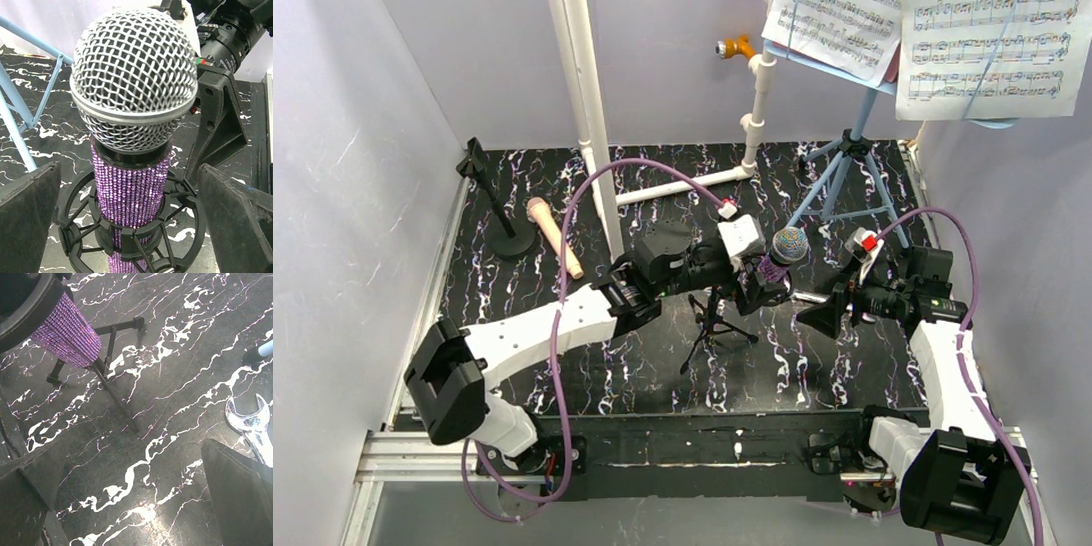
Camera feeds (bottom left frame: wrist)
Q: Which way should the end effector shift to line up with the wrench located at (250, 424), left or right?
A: right
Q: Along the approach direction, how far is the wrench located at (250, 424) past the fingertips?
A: ~8.2 centimeters
